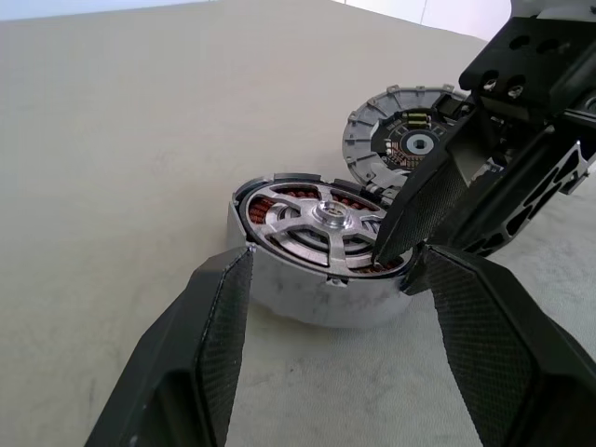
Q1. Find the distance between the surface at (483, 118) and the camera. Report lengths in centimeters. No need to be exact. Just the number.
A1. 15

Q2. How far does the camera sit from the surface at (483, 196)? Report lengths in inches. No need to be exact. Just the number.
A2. 5

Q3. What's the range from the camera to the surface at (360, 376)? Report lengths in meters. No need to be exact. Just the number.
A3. 0.18

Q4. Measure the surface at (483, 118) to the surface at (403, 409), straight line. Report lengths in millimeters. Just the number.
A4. 132

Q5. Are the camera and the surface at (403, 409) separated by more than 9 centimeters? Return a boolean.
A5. True

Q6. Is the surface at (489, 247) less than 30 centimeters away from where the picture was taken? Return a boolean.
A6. True

